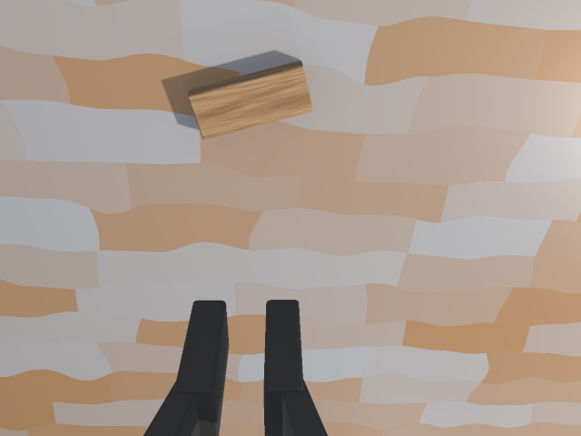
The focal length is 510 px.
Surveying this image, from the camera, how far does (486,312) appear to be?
413 mm

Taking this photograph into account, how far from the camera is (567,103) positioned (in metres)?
0.325

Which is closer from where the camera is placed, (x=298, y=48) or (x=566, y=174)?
(x=298, y=48)

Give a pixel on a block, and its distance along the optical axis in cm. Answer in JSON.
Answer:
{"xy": [251, 100], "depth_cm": 29.5}

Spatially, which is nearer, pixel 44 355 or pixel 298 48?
pixel 298 48

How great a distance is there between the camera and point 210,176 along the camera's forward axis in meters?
0.333

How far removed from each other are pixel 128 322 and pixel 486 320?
28.6cm

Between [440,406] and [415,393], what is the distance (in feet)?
0.108

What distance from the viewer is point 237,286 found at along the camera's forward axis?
1.251 ft

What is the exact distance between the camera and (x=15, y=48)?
284 millimetres

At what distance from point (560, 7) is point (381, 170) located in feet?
0.454

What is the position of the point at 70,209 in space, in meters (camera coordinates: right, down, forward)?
(-0.146, -0.006, 0.338)

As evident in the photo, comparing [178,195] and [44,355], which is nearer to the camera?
[178,195]

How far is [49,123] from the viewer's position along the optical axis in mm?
307

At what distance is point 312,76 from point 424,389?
0.301 meters

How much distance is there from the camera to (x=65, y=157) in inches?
12.56

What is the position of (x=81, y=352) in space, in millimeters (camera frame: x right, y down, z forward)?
(-166, 107, 404)

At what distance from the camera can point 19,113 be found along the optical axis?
11.93 inches
